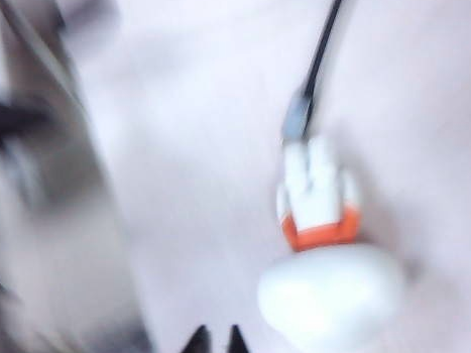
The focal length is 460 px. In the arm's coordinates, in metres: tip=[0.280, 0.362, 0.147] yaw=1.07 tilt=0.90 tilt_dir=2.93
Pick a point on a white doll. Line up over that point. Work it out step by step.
White doll: at (331, 295)
Going straight down, the gripper lands at: (321, 317)
Gap right in the picture: about 0.004 m
Gap up in the picture: about 0.008 m
Picture right, in the arm's axes = (cos(yaw), sin(yaw)) = (cos(1.07), sin(1.07)) = (0.480, 0.877)
Picture up, in the arm's axes = (-sin(yaw), cos(yaw)) = (-0.877, 0.480)
Move = gap right * picture right + gap up * picture up = 0.004 * (0.480, 0.877) + 0.008 * (-0.877, 0.480) = (-0.005, 0.007) m
Goal = tip + move = (0.280, 0.362) + (-0.005, 0.007) = (0.275, 0.369) m
Length of the move = sqrt((-0.005)^2 + 0.007^2) = 0.009 m
Lined up already (within 0.02 m)? 0.009 < 0.02, so yes
